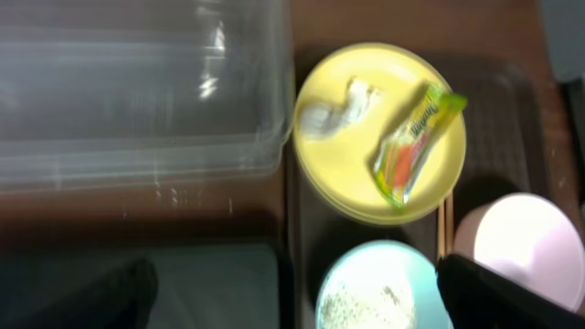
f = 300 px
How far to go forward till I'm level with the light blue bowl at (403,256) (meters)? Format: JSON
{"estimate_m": 0.14}
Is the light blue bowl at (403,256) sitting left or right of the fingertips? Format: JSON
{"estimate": "right"}
